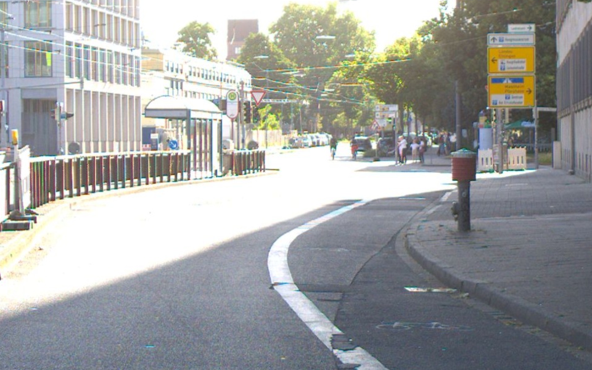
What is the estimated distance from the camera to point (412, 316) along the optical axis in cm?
1946

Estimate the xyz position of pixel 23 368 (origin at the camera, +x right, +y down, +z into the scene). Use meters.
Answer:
(-1.84, 1.23, 14.16)

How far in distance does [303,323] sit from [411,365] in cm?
348

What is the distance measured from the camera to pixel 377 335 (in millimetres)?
17622

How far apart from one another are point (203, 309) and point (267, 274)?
562 cm

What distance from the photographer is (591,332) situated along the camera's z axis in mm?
17110

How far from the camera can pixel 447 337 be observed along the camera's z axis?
1731 centimetres

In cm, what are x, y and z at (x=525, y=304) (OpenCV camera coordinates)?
(218, 112, 2019)

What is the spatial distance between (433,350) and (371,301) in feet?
16.9

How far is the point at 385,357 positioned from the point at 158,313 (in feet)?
12.6

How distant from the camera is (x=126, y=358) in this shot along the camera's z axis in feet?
49.4

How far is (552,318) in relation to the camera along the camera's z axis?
61.2 ft

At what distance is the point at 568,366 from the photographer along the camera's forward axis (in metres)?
15.3

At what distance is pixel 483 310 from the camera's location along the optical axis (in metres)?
20.5

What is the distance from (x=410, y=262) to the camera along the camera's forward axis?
92.2ft

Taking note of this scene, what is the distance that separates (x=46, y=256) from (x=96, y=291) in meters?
5.91

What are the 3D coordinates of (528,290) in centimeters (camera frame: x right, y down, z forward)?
(231, 104, 2118)
